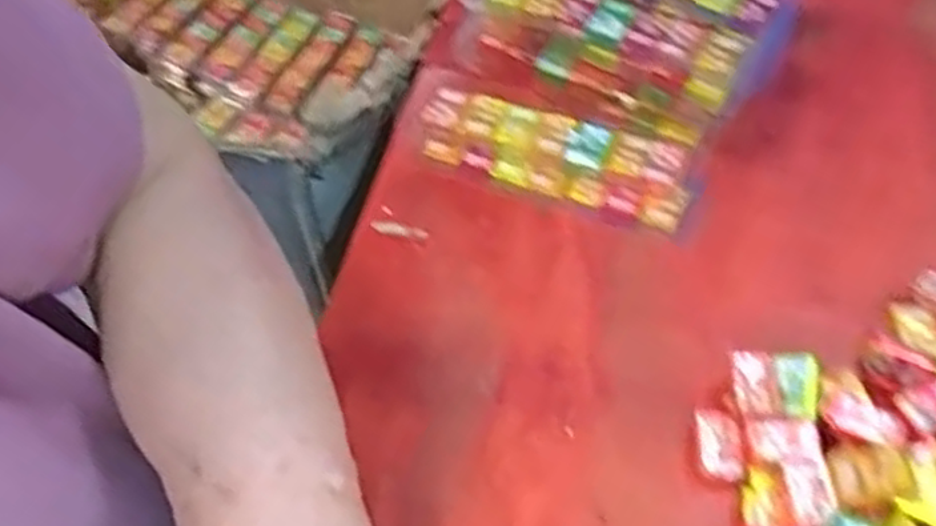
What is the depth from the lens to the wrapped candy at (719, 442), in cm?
31.5
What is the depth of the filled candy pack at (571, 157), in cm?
38.6
